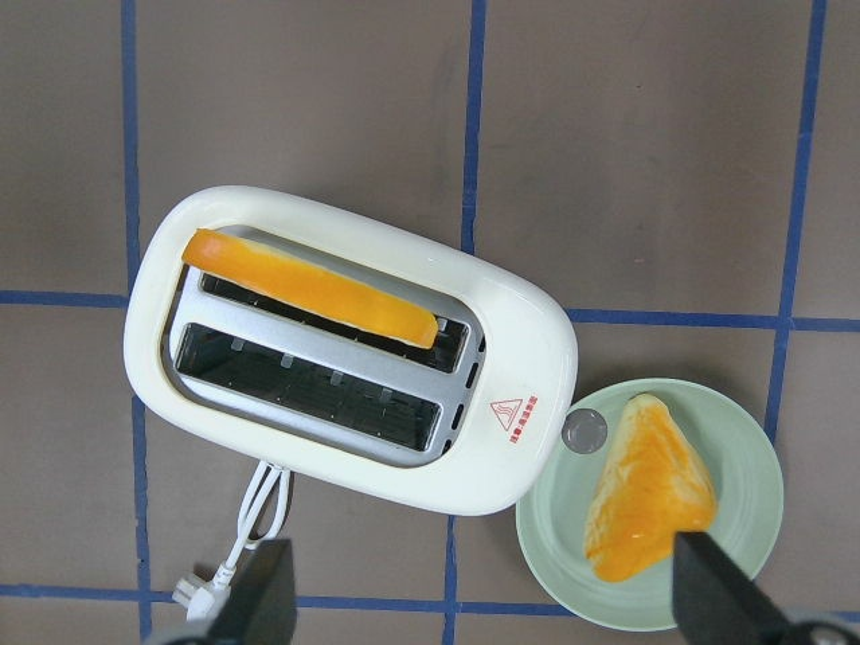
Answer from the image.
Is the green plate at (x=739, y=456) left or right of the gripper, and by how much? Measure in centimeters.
22.0 cm right.
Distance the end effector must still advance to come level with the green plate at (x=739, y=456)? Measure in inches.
About 12.0 in.
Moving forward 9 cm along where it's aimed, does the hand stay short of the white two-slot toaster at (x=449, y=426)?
Yes.
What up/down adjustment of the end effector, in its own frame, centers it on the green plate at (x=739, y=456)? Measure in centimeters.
7.2 cm down.
